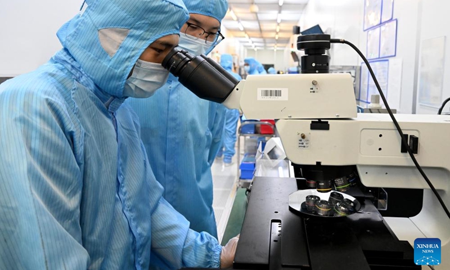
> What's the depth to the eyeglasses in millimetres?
Around 1609 mm
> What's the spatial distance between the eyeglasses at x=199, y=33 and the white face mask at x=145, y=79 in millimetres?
Around 467 mm
